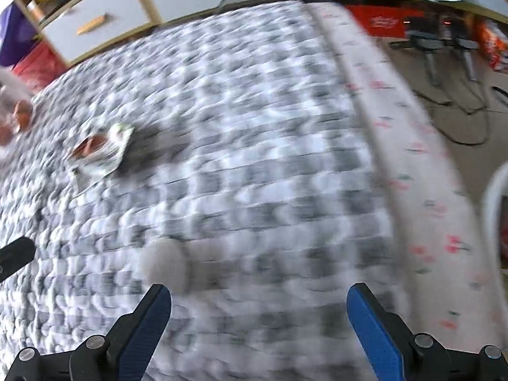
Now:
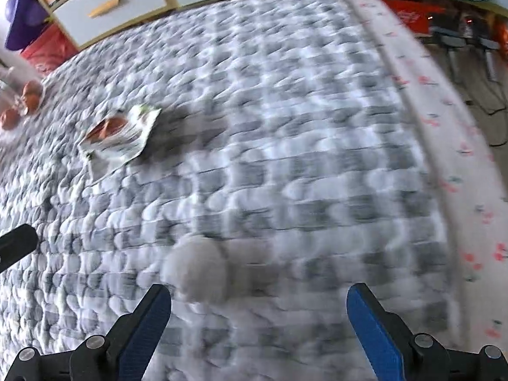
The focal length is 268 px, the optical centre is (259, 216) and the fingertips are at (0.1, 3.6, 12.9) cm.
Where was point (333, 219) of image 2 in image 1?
[280, 219]
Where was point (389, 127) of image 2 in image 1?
[338, 132]
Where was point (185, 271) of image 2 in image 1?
[151, 269]
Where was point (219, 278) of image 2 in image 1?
[180, 274]
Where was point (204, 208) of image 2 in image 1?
[170, 214]
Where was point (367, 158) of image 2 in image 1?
[313, 162]
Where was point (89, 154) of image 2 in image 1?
[74, 169]
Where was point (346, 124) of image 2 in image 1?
[296, 132]
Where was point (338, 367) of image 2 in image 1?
[286, 353]
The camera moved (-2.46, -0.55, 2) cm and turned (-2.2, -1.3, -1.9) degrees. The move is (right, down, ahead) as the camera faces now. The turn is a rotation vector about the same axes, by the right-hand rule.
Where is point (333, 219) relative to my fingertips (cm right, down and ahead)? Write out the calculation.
Same point in image 1: (280, 219)
Lens distortion: small
Without the rotation = (280, 219) rotated by (2.2, 1.3, 1.9) degrees = (286, 210)
Shift in x = 286 − 333 = -47 px
Pixels from centre = 286 − 259 = 27 px
Depth = (focal length × move right − pixels from centre × move ahead) ÷ shift = (268 × (-2.46) − 27 × 2) ÷ (-47) = (-659.28 − 54) ÷ (-47) = -713.28 ÷ (-47) = 15.2 cm
Right of the camera = (x − centre x) × depth ÷ focal length = (333 − 259) × 15.2 ÷ 268 = 4.2 cm
Down from the camera = (y − centre y) × depth ÷ focal length = (219 − 216) × 15.2 ÷ 268 = 0.2 cm
From the fingertips = (right, down, depth) − fingertips = (4.2, 0.2, 15.2) − (0.1, 3.6, 12.9) = (4.1, -3.4, 2.3) cm
If I closed now, would that point be between the fingertips? no
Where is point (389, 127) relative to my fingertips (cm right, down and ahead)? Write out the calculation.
Same point in image 1: (338, 132)
Lens distortion: too large to triangulate
Estimated depth ≈ 16.0 cm
Right of the camera ≈ 8.9 cm
Down from the camera ≈ -6.1 cm
From the fingertips = (right, down, depth) − fingertips = (8.9, -6.1, 16.0) − (0.1, 3.6, 12.9) = (8.8, -9.7, 3.1) cm
If I closed now, would that point be between the fingertips? no
